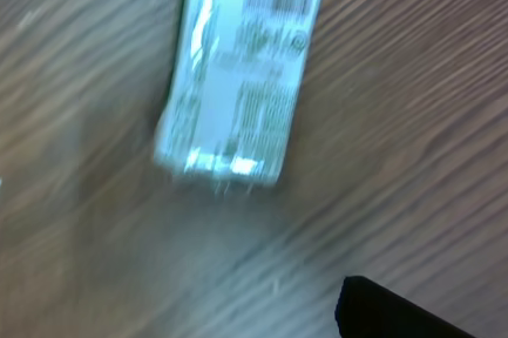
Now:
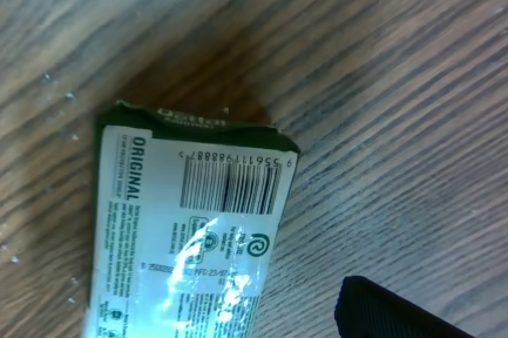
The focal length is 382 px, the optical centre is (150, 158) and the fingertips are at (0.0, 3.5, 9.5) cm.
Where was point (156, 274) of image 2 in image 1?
[226, 61]
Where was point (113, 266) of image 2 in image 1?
[195, 58]
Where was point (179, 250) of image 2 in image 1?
[244, 42]
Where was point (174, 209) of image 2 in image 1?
[242, 8]
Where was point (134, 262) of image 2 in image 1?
[211, 52]
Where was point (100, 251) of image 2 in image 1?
[182, 52]
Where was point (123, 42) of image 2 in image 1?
out of view
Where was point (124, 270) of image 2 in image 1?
[203, 60]
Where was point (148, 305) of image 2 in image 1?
[217, 91]
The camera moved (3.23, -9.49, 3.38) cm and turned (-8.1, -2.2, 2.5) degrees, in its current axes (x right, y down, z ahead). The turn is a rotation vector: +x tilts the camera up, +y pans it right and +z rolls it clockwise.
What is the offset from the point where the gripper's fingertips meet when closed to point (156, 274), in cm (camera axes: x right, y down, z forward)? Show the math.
In image 1: (226, 61)
Lens distortion: small
Without the rotation = (226, 61) rotated by (8.1, 2.2, -2.5) degrees = (240, -4)
Parallax in y = -4 − 274 = -278 px
Pixels from centre = -4 − 158 = -162 px
Depth = (focal length × move down − pixels from centre × move ahead) / parallax = (382 × (-9.49) − (-162) × 3.38) / (-278) = (-3625.18 − (-547.56)) / (-278) = -3077.62 / (-278) = 11.1 cm
Right of the camera = (x − centre x) × depth / focal length = (156 − 150) × 11.1 / 382 = 0.2 cm
Down from the camera = (y − centre y) × depth / focal length = (274 − 158) × 11.1 / 382 = 3.4 cm
From the fingertips = (right, down, depth) − fingertips = (0.2, 3.4, 11.1) − (0.0, 3.5, 9.5) = (0.2, -0.1, 1.6) cm
Would closing now pinch that exact spot? no
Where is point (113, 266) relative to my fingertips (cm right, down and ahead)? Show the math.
In image 1: (195, 58)
Lens distortion: small
Without the rotation = (195, 58) rotated by (8.1, 2.2, -2.5) degrees = (207, -5)
Parallax in y = -5 − 266 = -271 px
Pixels from centre = -5 − 158 = -163 px
Depth = (focal length × move down − pixels from centre × move ahead) / parallax = (382 × (-9.49) − (-163) × 3.38) / (-271) = (-3625.18 − (-550.94)) / (-271) = -3074.24 / (-271) = 11.3 cm
Right of the camera = (x − centre x) × depth / focal length = (113 − 150) × 11.3 / 382 = -1.1 cm
Down from the camera = (y − centre y) × depth / focal length = (266 − 158) × 11.3 / 382 = 3.2 cm
From the fingertips = (right, down, depth) − fingertips = (-1.1, 3.2, 11.3) − (0.0, 3.5, 9.5) = (-1.1, -0.3, 1.8) cm
Would closing now pinch that exact spot? no
